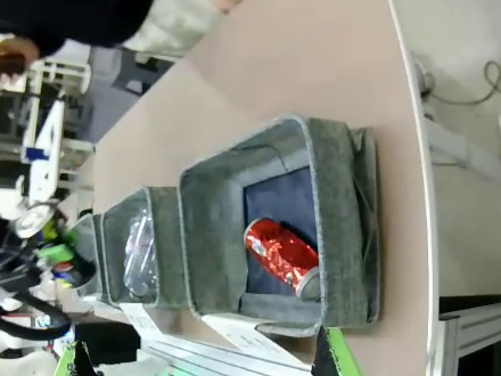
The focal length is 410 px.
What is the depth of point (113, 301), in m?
0.941
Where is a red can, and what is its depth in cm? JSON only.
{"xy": [279, 250], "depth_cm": 50.2}
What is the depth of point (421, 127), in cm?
37.6
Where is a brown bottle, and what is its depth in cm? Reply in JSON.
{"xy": [9, 63], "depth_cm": 76.7}
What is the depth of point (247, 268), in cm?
62.2
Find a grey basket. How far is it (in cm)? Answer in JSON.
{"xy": [338, 154], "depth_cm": 39.6}
